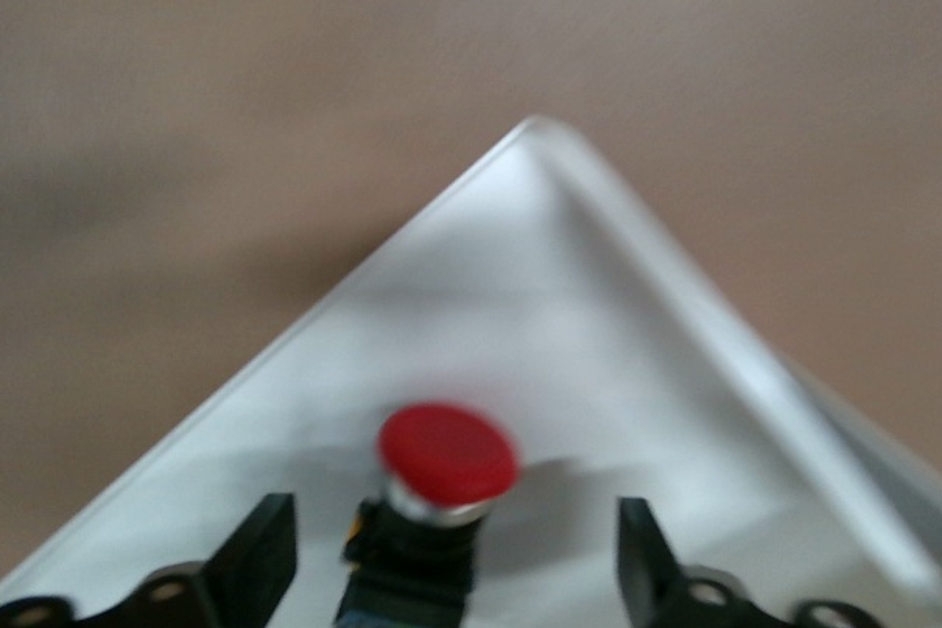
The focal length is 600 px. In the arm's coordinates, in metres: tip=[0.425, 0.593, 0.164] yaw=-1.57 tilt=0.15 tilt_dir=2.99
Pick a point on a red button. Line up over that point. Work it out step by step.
Red button: at (449, 460)
Going straight down, the gripper lands at: (479, 376)
Error right in the picture ≈ -0.007 m
Error up in the picture ≈ -0.005 m
Picture right, in the arm's axes = (cos(yaw), sin(yaw)) = (cos(-1.57), sin(-1.57)) = (0.001, -1.000)
Picture up, in the arm's axes = (-sin(yaw), cos(yaw)) = (1.000, 0.001)
Move = error right × picture right + error up × picture up = -0.007 × (0.001, -1.000) + (-0.005) × (1.000, 0.001) = (-0.005, 0.007) m
Target = tip + move = (0.425, 0.593) + (-0.005, 0.007) = (0.420, 0.600) m
Length of the move = √((-0.005)² + 0.007²) = 0.009 m
Lined up already (within 0.02 m)? 0.009 < 0.02, so yes
